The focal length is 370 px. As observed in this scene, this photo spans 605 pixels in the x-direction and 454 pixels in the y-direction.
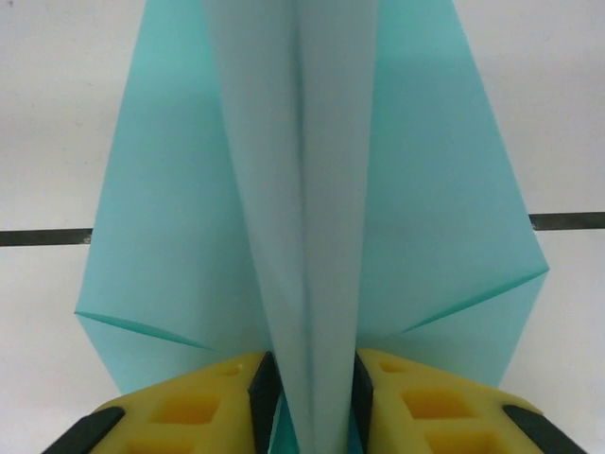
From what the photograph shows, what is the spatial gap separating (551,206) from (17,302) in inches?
5.35

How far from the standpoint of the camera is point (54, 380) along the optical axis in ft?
0.320

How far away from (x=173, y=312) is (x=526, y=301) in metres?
0.085

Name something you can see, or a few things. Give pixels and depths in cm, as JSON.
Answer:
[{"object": "paper plane", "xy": [302, 189], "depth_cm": 8.0}]

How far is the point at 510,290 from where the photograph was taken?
89mm

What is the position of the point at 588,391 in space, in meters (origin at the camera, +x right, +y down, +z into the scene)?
(0.070, 0.039, 0.091)

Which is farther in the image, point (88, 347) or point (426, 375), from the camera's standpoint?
point (88, 347)

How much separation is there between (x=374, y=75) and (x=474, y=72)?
0.023m

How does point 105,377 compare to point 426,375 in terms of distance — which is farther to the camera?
point 105,377

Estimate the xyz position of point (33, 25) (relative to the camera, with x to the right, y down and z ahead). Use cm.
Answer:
(-6.6, -5.0, 9.1)

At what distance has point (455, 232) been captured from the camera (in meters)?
0.087

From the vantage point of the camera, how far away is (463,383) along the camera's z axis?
0.070m

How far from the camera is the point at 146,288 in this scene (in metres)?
0.090

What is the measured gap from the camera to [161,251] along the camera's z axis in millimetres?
90

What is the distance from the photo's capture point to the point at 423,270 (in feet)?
0.289

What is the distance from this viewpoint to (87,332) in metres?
0.096
